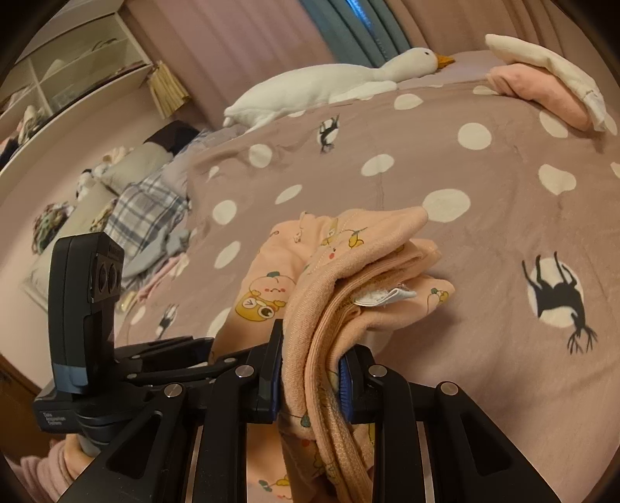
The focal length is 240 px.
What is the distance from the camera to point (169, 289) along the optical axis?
50.2 centimetres

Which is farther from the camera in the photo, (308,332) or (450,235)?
(450,235)

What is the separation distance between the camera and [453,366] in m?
0.146

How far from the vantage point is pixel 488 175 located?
25.1cm

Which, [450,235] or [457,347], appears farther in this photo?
[450,235]

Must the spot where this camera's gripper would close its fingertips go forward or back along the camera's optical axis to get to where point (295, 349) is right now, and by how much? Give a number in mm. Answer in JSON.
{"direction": "back", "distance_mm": 44}

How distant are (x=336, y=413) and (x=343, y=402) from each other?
10 millimetres

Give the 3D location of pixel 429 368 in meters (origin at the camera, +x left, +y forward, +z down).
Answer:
(-0.092, 0.156, 0.079)

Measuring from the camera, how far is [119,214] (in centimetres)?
76.3

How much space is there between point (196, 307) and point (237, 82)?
1436 millimetres

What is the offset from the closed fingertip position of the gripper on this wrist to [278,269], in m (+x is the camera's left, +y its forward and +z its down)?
(0.027, 0.063, -0.034)

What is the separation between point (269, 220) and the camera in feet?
1.536

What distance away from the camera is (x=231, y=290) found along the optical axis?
0.369 meters

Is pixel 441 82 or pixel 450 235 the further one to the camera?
pixel 441 82

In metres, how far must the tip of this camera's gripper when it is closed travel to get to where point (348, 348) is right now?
0.040

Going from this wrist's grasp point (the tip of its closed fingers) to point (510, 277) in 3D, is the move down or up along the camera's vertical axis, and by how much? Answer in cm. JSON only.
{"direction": "up", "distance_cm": 2.7}

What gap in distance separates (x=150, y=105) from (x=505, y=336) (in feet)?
6.904

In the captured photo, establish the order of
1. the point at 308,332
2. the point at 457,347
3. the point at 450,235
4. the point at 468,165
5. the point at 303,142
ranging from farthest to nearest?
1. the point at 303,142
2. the point at 468,165
3. the point at 450,235
4. the point at 457,347
5. the point at 308,332

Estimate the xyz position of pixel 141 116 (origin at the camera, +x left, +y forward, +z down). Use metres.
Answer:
(1.209, 1.138, -1.075)

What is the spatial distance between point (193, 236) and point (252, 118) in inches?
16.59

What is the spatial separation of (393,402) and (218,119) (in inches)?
71.95

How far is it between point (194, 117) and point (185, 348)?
1826mm

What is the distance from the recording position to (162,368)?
0.453 feet

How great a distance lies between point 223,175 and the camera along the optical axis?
622 millimetres

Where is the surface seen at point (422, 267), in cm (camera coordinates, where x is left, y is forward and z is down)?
(-5.9, 11.6, 0.0)

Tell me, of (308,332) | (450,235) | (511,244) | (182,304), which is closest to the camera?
(308,332)

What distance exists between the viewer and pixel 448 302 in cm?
18.2
